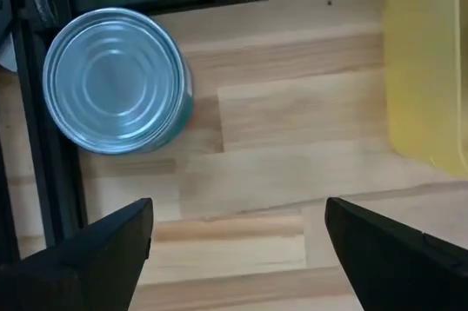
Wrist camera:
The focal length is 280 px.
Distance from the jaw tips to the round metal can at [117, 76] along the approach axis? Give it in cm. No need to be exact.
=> approximately 7 cm
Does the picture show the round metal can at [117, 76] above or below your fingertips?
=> above
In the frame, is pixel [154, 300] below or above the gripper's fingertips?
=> below
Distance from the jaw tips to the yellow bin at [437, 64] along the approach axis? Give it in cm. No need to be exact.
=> approximately 4 cm
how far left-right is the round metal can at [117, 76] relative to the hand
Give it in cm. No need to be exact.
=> 7 cm left
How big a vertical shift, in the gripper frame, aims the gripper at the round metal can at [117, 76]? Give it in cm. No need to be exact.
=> 5 cm up
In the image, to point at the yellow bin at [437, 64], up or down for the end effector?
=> up
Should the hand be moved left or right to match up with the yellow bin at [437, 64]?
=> right
